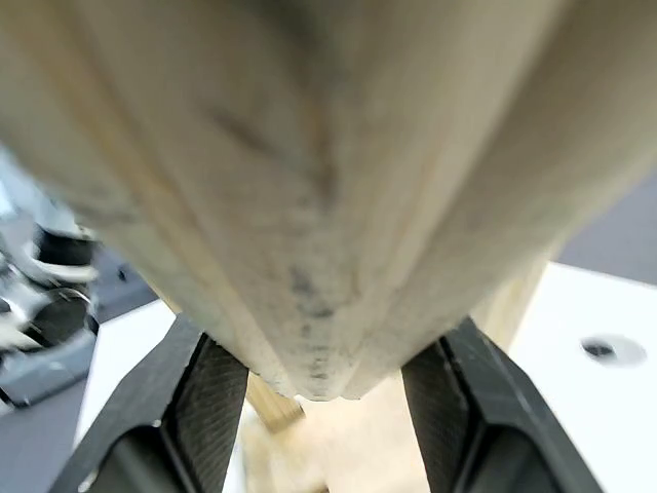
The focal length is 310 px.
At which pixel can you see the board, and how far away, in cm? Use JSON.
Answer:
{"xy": [329, 184], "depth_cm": 3.9}

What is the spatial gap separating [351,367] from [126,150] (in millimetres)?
62

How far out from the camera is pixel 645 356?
308 mm

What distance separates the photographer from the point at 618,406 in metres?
0.28

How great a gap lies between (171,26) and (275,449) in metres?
0.36

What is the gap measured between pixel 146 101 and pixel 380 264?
0.04m

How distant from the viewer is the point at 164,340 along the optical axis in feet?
0.22

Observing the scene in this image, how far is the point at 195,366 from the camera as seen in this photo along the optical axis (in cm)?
6.1

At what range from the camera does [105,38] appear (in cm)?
3.1

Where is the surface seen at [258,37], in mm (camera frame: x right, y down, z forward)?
(-7, -22, 31)

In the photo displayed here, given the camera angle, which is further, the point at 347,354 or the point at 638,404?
the point at 638,404

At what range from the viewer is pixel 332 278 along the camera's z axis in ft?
0.16

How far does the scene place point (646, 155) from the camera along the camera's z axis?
37 mm

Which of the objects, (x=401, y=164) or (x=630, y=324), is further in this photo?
(x=630, y=324)

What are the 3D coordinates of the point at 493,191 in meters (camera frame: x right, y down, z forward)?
(0.022, -0.010, 0.041)

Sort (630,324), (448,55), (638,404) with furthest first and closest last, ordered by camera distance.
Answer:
(630,324) > (638,404) > (448,55)

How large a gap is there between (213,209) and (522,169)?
0.133ft

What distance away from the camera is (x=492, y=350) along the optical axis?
0.211 feet
